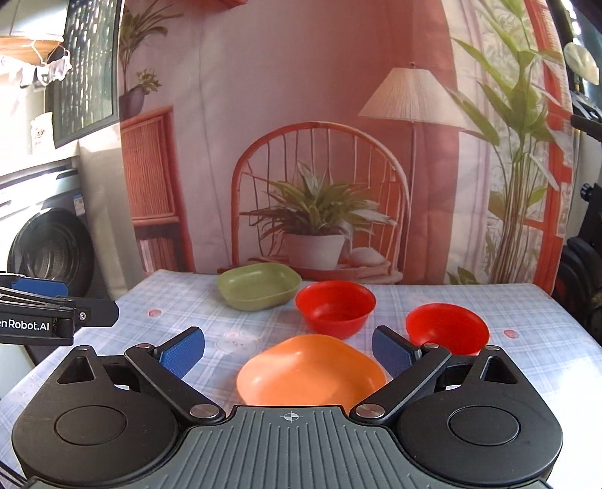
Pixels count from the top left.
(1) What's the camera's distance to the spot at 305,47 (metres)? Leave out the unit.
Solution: 0.472
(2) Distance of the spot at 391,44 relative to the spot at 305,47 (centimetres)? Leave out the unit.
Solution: 18.6
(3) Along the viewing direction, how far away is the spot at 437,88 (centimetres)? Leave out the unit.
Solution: 45.0
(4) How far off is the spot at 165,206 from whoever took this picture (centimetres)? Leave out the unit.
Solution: 68.6
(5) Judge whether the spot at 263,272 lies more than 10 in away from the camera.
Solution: Yes
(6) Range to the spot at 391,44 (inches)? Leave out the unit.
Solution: 16.9
